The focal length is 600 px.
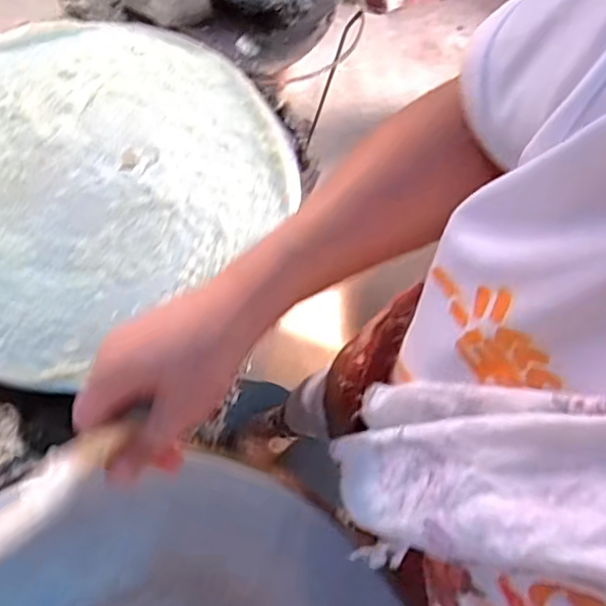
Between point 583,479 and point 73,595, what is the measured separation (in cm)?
30.6

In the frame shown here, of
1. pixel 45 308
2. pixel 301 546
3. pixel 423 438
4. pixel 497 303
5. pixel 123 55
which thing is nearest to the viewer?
pixel 497 303

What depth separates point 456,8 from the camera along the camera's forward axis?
190.8 centimetres

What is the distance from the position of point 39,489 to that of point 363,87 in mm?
1544

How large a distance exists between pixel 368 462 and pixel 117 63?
1.452 feet

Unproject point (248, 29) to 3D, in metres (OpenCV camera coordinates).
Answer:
(-0.072, -0.364, 0.759)

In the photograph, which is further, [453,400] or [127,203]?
[127,203]

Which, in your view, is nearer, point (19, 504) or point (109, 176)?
point (19, 504)

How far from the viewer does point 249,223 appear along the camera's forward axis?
1.724 ft

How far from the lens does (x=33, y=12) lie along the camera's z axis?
1.493m

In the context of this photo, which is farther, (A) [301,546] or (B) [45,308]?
(B) [45,308]

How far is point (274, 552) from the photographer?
406 millimetres

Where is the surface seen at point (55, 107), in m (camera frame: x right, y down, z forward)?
(-0.230, -0.182, 0.517)

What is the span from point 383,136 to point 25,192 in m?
0.310

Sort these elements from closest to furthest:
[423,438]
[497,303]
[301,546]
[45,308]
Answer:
[497,303] → [423,438] → [301,546] → [45,308]

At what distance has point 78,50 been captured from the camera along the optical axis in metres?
0.546

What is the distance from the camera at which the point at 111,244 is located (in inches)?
19.09

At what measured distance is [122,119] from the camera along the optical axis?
1.727 feet

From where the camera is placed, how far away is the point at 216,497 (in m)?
0.412

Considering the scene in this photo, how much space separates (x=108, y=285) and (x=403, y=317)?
28.4 centimetres

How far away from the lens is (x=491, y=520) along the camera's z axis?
24.3 centimetres

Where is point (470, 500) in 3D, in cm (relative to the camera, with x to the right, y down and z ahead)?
(6.4, 7.6, 25.6)

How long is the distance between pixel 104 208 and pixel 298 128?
2.106 ft
